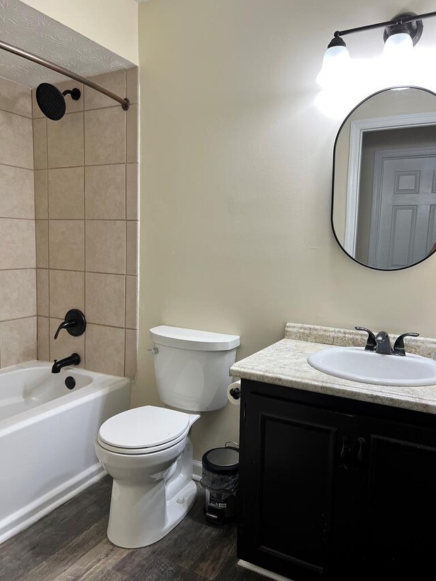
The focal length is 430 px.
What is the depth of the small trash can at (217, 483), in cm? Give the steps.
Opposite edges: (221, 447), (218, 523)
True span: about 33.5 cm
Span in the image = sqrt((221 - 218)^2 + (523 - 447)^2) = 76 px
Depth = focal length * true span / span in the image = 430 * 33.5 / 76 = 189.5 cm
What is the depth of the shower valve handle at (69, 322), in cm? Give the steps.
Opposite edges: (56, 329), (86, 329)
True span: about 17.3 cm
Span in the image = 86 - 56 = 30 px
Depth = focal length * true span / span in the image = 430 * 17.3 / 30 = 248.0 cm
